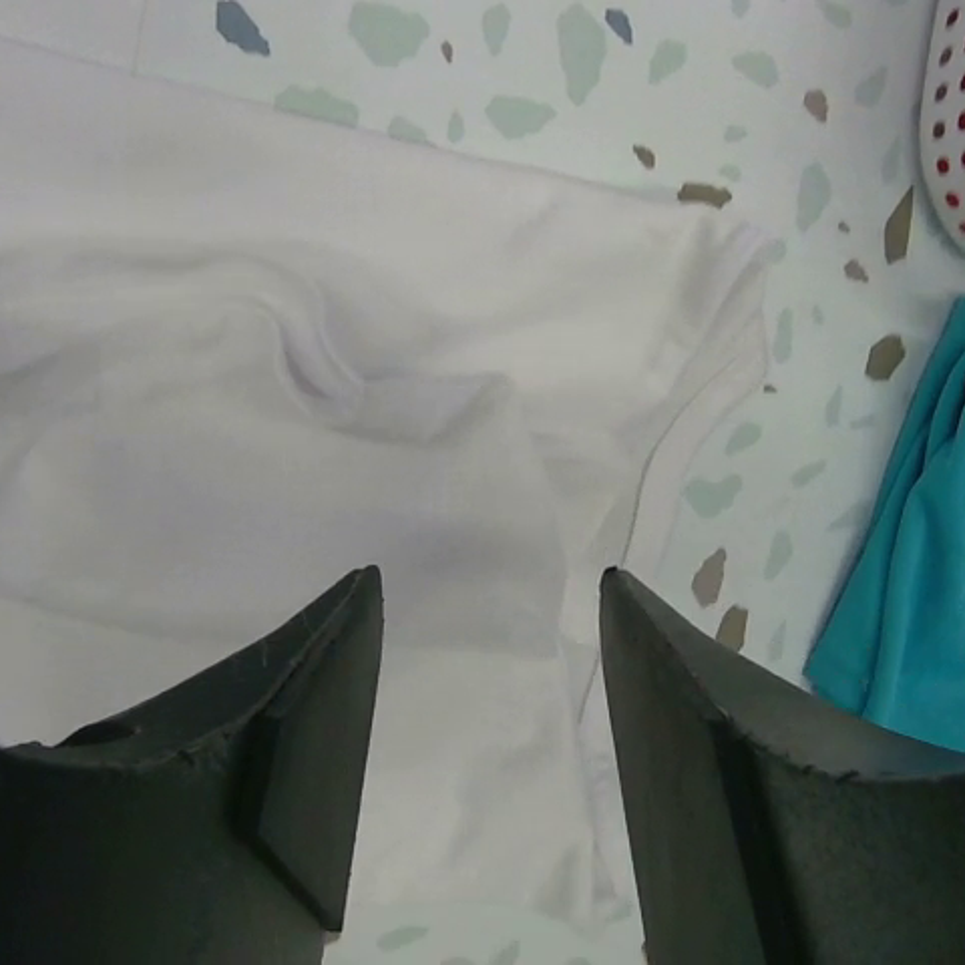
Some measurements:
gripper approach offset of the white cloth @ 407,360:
95 millimeters
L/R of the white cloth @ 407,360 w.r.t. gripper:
Left
